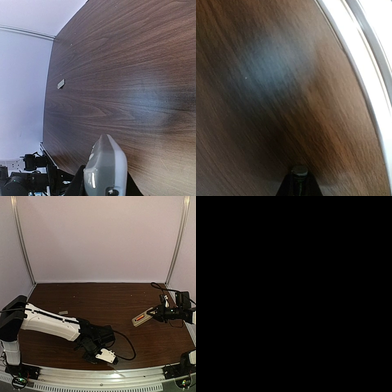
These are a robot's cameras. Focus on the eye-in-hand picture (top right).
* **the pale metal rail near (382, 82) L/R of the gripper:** Right
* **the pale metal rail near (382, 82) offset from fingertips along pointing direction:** 6 millimeters
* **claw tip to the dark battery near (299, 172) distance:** 13 millimeters
